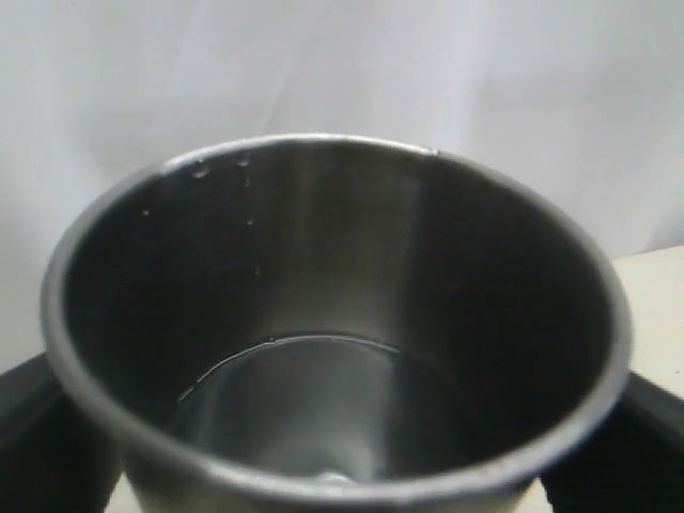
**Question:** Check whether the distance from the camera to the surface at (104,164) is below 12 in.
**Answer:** Yes.

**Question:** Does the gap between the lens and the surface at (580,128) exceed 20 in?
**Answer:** No.

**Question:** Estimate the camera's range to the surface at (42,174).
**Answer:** 7.8 in.

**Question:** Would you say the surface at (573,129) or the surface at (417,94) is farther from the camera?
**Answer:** The surface at (573,129).

